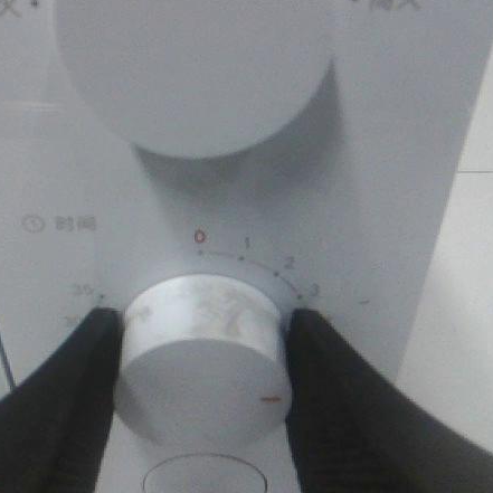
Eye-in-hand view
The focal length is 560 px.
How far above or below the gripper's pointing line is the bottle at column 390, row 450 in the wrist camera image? not visible
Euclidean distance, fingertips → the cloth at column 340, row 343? can't see any cloth
Point to a larger power knob, then give the depth in meters. column 193, row 46, 0.070 meters
